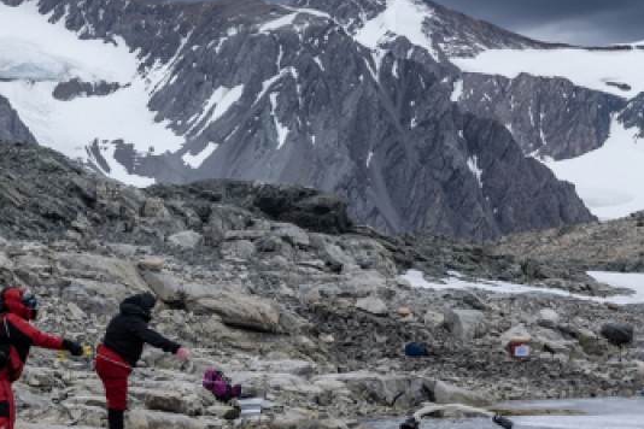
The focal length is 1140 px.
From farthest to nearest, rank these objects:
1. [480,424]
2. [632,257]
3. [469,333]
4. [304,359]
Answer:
[632,257] → [469,333] → [304,359] → [480,424]

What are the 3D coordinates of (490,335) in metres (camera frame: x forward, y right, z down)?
(28.94, 4.24, 3.08)

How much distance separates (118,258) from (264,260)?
9.72m

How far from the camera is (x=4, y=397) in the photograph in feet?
43.2

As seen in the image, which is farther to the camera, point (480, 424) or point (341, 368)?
point (341, 368)

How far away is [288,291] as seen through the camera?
29562 millimetres

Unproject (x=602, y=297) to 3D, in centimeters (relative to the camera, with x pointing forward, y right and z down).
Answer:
(4795, 1162, 347)

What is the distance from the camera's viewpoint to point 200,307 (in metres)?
24.1

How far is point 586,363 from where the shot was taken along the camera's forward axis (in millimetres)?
27956

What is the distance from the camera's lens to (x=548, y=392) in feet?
78.5

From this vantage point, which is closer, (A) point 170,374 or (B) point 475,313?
(A) point 170,374

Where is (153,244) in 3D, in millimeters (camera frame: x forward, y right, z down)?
(33866, -5023, 883)

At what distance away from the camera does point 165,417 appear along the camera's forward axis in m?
16.4

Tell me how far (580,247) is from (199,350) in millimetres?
61139

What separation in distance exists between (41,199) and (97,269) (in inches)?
375

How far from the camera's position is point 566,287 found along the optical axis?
4800 centimetres

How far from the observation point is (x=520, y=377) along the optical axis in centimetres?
2483

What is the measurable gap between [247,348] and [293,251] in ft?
55.6

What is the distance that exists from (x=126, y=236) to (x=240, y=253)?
15.7ft

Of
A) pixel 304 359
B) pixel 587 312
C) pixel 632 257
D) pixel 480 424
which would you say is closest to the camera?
pixel 480 424

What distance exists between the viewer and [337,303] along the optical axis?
1123 inches

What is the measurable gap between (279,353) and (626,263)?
4556cm

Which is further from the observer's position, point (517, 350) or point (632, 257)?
point (632, 257)
